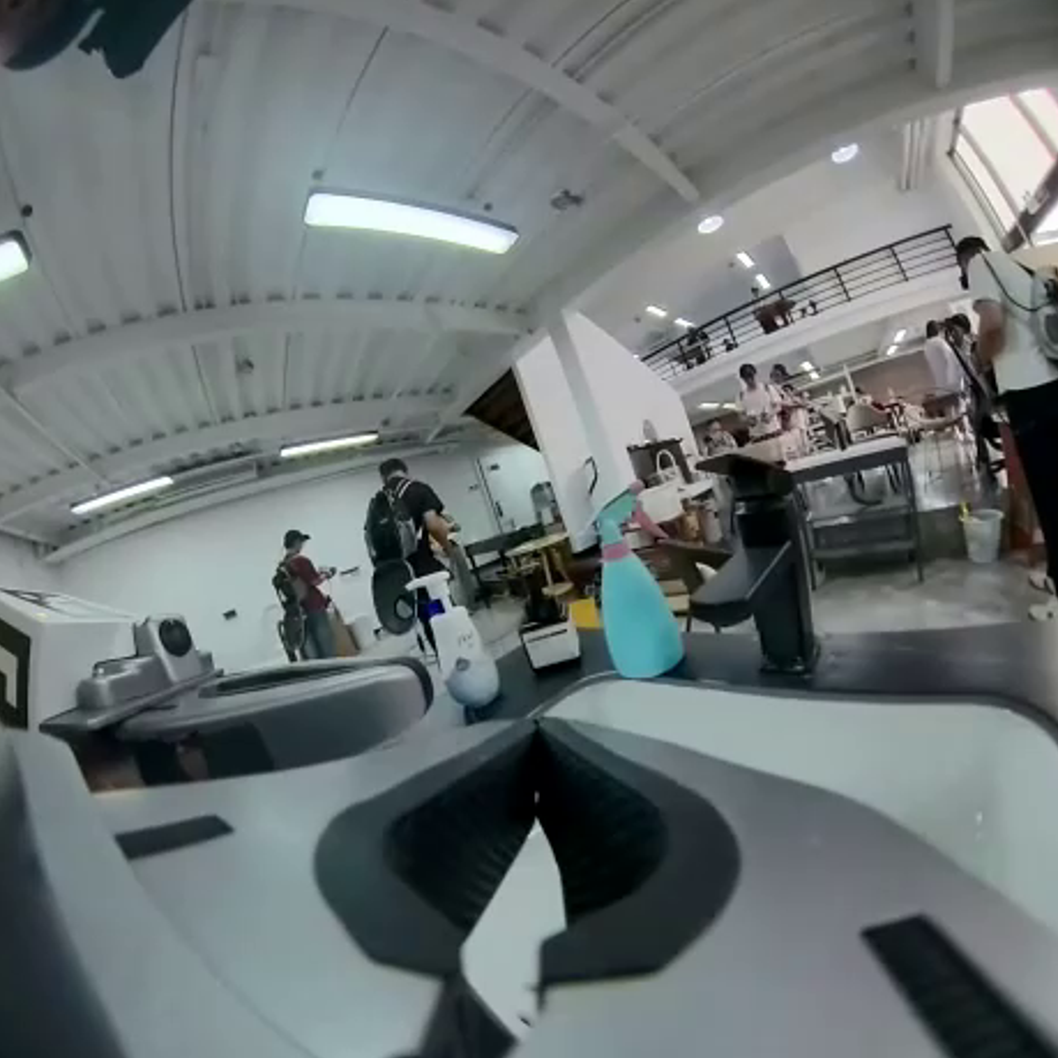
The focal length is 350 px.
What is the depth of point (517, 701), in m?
0.422
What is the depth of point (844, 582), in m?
1.747
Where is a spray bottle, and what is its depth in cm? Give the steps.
Position in the image: (639, 598)
Edges: (609, 502), (653, 676)
Size in pixels = √((653 - 609)² + (676 - 502)²) = 179 px
Physical size ≈ 20.8 cm
Distance from the camera = focal length × physical size / size in pixels = 350 × 20.8 / 179 = 40.7 cm
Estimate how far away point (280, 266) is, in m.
1.501
